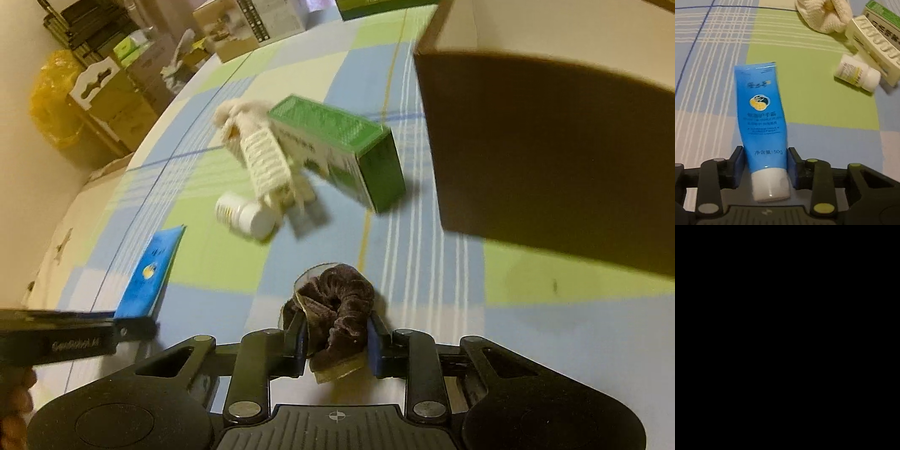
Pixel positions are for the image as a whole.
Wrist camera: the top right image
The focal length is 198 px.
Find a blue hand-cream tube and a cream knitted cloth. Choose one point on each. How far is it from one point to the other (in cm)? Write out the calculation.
Blue hand-cream tube: at (762, 118), depth ≈ 16.3 cm
Cream knitted cloth: at (822, 6), depth ≈ 21.1 cm
Offset across the image ≈ 14.7 cm
Depth offset = 21.1 - 16.3 = 4.8 cm
Total distance = √(offset across the image² + depth offset²) = √(14.7² + 4.8²) = 15.5 cm
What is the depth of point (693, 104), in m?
0.193
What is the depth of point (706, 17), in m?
0.254
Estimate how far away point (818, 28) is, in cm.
23.6
